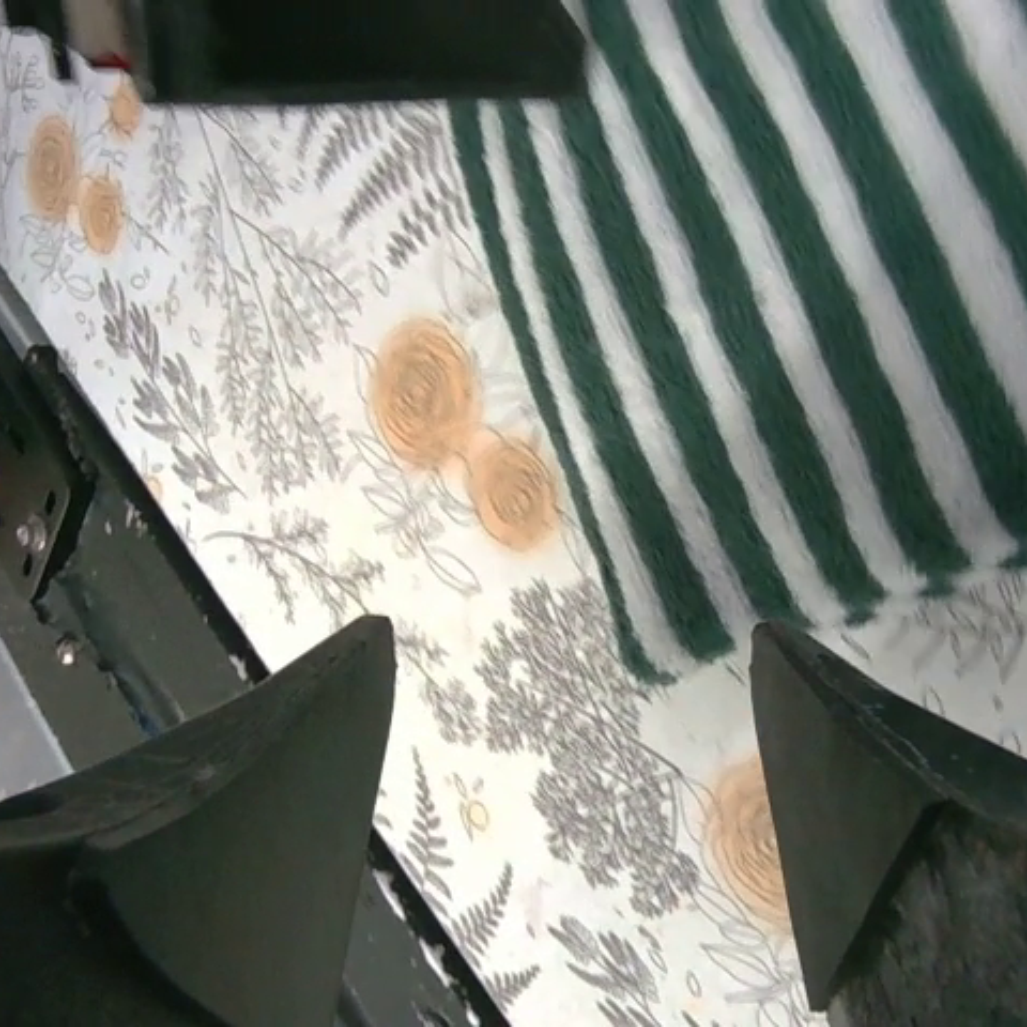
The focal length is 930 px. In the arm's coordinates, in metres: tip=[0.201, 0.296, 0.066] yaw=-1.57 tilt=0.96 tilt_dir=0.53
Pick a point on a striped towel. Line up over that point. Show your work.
Striped towel: pixel (961, 262)
Spot straight below the gripper: (752, 579)
Offset right in the picture ~ 0.042 m
Offset up in the picture ~ 0.064 m
Picture right, in the arm's axes = (cos(yaw), sin(yaw)) = (cos(-1.57), sin(-1.57)) = (0.001, -1.000)
Picture up, in the arm's axes = (-sin(yaw), cos(yaw)) = (1.000, 0.001)
Move = offset right * picture right + offset up * picture up = 0.042 * (0.001, -1.000) + 0.064 * (1.000, 0.001) = (0.064, -0.042) m
Goal = tip + move = (0.201, 0.296) + (0.064, -0.042) = (0.265, 0.254) m
Distance to move = sqrt(0.064**2 + (-0.042)**2) = 0.077 m
Lined up before moving (within 0.02 m)? 0.077 >= 0.02, so no
